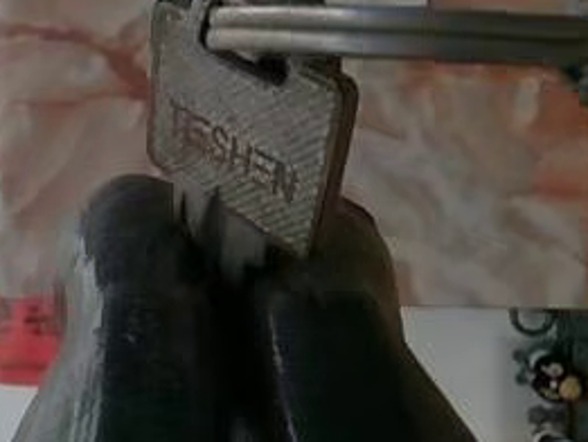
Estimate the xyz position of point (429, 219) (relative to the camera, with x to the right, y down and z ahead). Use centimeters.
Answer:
(6.6, 0.0, 46.8)

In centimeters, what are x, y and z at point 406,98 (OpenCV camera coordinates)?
(5.6, -6.1, 47.2)

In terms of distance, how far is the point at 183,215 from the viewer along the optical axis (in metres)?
0.08

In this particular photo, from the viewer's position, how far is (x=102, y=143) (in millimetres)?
499

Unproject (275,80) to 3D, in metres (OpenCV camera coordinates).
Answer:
(-0.002, -0.011, 0.074)

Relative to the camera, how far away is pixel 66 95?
50.4cm

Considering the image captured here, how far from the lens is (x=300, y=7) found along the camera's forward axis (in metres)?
0.07

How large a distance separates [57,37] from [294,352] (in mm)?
474

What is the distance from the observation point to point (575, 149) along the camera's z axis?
0.46 metres

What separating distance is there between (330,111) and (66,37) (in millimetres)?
467

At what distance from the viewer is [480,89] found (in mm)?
465

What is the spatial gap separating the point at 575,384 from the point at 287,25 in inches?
45.91

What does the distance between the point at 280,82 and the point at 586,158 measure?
0.41m

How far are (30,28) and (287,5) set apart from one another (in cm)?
47.3

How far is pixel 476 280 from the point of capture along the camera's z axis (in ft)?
1.52

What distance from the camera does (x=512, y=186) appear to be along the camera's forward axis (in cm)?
46.2

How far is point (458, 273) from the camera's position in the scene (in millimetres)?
465

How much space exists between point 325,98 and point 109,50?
0.45 meters
